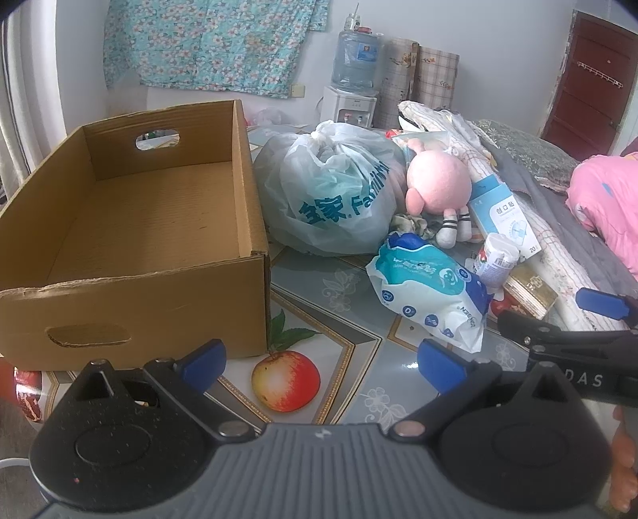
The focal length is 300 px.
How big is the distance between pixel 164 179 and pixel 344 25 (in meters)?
1.608

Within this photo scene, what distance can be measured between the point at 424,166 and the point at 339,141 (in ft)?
0.364

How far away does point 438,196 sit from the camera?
1.103 feet

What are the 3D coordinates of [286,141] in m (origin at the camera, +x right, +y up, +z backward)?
(-0.042, 0.159, -0.342)

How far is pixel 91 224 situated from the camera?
33.9 cm

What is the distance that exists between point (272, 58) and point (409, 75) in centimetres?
85.8

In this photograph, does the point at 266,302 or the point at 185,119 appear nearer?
the point at 266,302

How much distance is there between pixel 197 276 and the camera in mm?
163

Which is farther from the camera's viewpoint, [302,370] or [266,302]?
[302,370]

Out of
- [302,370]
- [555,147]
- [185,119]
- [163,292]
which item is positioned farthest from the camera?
[555,147]

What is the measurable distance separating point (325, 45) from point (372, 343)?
1.867 metres

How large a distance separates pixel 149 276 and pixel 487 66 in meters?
2.352

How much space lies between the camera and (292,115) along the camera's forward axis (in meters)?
1.759

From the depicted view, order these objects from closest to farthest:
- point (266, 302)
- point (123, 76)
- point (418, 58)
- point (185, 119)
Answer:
point (266, 302)
point (185, 119)
point (123, 76)
point (418, 58)

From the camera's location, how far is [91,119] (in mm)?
1112

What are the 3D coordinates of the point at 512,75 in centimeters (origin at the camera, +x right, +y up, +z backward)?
(145.6, 148.7, -153.3)

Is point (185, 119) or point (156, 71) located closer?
point (185, 119)

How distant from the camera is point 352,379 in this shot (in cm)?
25.0

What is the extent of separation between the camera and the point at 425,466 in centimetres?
4.8

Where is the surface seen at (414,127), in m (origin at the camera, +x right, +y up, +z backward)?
(0.227, 0.349, -0.638)

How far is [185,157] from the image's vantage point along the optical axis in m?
0.451

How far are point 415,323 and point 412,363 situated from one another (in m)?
0.046

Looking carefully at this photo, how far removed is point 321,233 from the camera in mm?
313
